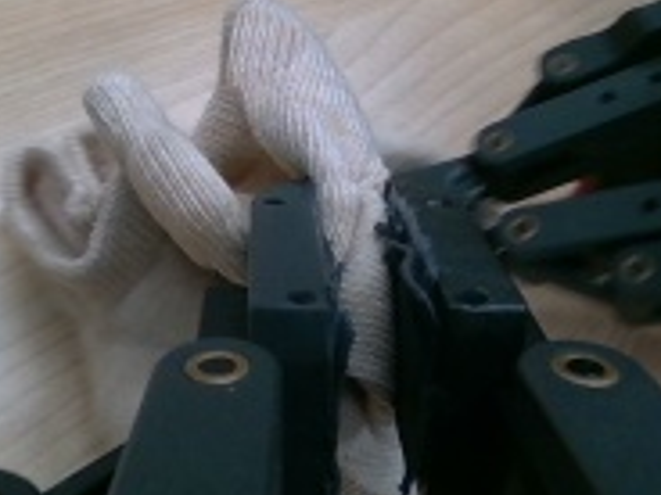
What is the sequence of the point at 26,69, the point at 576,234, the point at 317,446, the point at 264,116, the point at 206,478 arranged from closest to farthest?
1. the point at 206,478
2. the point at 317,446
3. the point at 264,116
4. the point at 576,234
5. the point at 26,69

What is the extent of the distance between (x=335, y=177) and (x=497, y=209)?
82 mm

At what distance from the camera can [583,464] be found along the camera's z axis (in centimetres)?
6.1

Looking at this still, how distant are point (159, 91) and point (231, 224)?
0.339ft

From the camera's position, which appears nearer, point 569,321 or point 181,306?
point 181,306

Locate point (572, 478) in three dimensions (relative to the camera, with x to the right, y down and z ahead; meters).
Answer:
(0.019, 0.018, 0.062)

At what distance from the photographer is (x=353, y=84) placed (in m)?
0.216

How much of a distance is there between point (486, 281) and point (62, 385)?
107 millimetres

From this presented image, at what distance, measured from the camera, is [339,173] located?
0.098 m

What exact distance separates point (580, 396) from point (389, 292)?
3.0 centimetres

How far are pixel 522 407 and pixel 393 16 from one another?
0.181m

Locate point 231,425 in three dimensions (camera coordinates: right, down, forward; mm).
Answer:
(-8, 14, 63)

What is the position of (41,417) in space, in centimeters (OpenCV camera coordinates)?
(-5.8, 3.4, 15.2)

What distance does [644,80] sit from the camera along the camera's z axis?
164mm

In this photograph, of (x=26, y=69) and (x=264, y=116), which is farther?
(x=26, y=69)

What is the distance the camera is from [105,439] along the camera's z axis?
0.154 meters

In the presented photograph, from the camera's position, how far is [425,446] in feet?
0.261

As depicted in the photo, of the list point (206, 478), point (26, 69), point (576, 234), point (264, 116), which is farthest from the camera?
point (26, 69)

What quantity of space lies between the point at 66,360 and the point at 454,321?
10.8 centimetres

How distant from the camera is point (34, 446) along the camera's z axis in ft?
0.492

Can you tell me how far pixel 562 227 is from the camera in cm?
15.4

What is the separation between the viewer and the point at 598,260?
0.507ft
